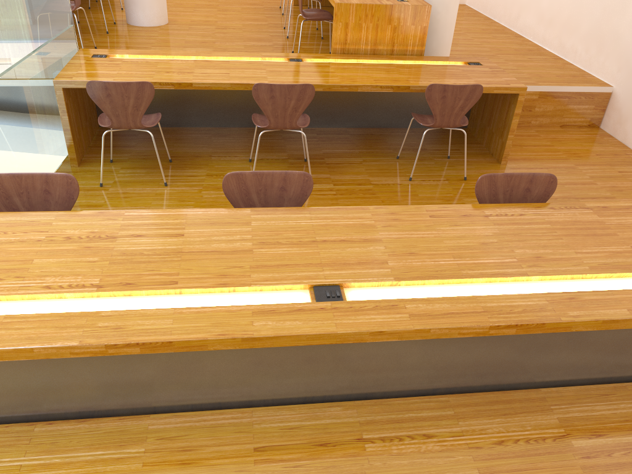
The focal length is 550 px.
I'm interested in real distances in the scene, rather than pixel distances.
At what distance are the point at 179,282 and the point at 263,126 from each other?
1922 mm

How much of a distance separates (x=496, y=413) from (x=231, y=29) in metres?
5.05

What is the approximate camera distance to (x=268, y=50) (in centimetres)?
516

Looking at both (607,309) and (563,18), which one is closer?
(607,309)

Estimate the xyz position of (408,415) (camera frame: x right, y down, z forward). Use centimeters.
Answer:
(30, 59, 180)

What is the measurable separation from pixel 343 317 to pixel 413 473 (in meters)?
0.50

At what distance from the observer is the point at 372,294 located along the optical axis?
1.86 metres

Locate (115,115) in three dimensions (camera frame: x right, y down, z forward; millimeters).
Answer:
(-1224, -741, 3346)

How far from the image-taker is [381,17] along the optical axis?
4.24 meters

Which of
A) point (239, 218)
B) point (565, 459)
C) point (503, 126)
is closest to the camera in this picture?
point (565, 459)

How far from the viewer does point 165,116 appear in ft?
14.4

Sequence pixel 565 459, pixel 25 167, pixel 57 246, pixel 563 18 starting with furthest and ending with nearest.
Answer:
pixel 563 18 → pixel 25 167 → pixel 57 246 → pixel 565 459

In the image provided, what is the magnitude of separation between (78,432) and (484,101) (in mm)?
3869

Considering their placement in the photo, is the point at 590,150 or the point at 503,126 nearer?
the point at 503,126

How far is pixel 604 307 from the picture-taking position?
1835 mm

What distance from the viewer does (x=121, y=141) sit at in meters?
4.16

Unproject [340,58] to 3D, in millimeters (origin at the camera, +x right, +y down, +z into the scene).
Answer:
(188, -1370, 4213)

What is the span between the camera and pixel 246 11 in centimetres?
659

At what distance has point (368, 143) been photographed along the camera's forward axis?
440 cm

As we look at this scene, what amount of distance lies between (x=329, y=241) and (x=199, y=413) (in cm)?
77

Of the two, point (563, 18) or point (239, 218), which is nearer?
point (239, 218)

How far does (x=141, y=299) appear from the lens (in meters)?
1.77

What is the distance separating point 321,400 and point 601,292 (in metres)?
1.04
